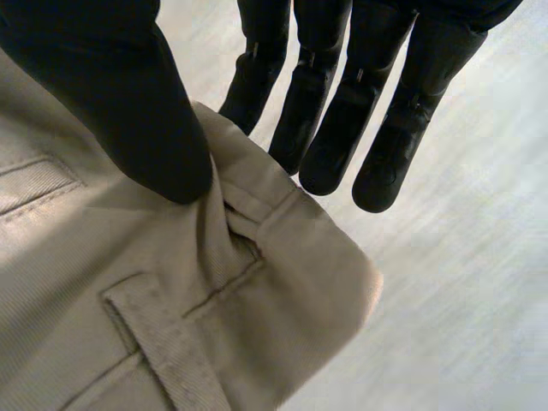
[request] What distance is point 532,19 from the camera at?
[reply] 0.693 m
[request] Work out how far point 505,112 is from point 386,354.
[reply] 0.473 m
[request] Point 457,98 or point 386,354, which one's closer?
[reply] point 386,354
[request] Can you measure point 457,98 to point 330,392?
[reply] 0.539 m
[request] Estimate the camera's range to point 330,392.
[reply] 0.420 m
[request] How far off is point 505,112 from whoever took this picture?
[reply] 0.594 m
